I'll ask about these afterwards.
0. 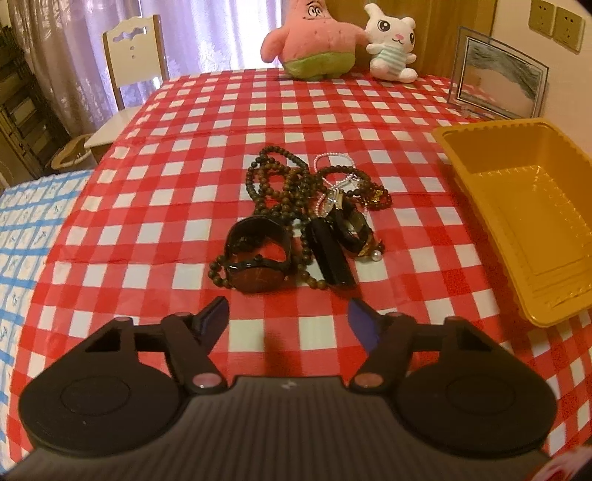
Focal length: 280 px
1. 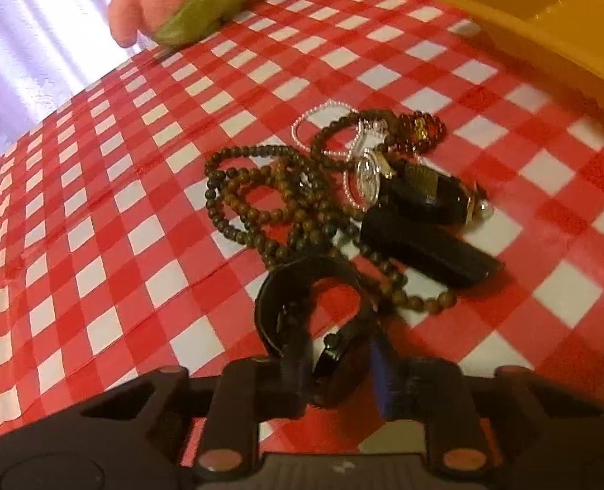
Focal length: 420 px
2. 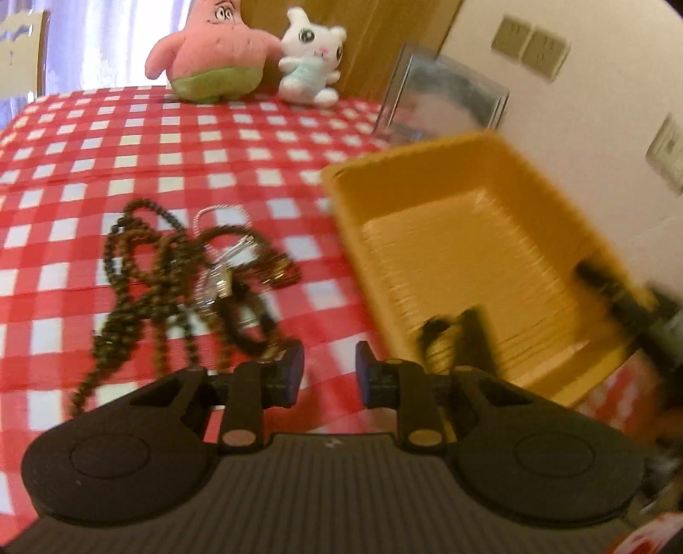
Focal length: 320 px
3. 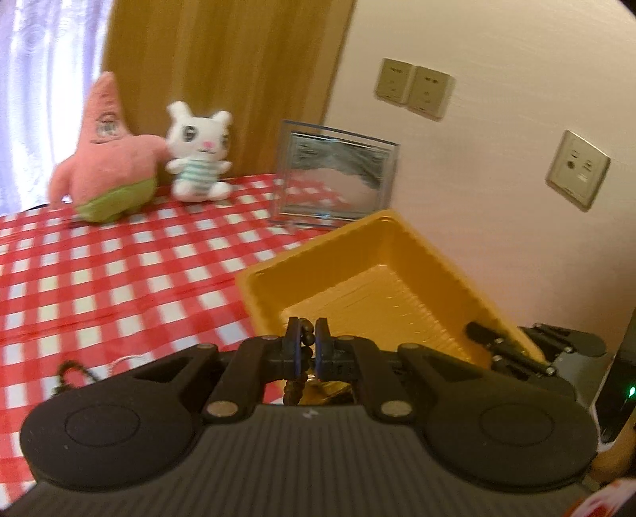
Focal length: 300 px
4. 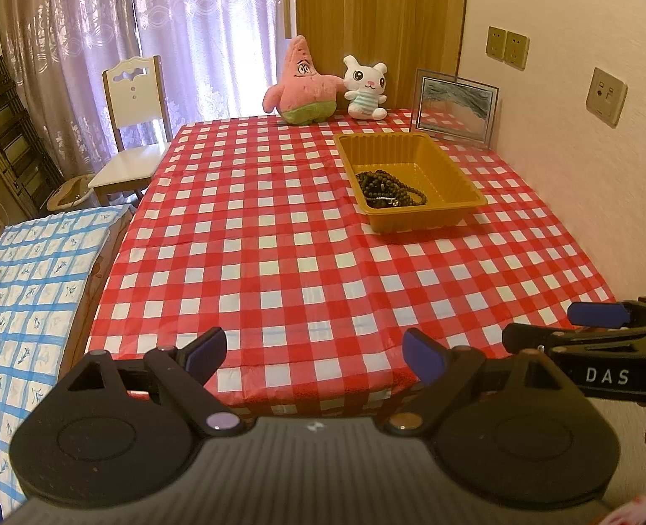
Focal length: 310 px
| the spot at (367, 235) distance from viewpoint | 19 inches |
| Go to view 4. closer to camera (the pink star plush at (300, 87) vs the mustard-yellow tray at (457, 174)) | the mustard-yellow tray |
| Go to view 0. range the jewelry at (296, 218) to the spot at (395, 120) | 10 inches |
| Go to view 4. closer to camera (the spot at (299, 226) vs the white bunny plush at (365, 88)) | the spot at (299, 226) |
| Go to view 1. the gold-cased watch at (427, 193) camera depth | 8 inches |
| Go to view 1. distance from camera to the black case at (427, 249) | 7 inches |
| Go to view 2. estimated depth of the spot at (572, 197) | 16 inches |
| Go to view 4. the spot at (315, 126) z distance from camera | 30 inches |
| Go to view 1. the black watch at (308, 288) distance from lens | 8 inches |
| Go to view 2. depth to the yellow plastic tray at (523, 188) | 11 inches |
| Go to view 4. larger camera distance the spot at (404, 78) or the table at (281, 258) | the spot at (404, 78) |
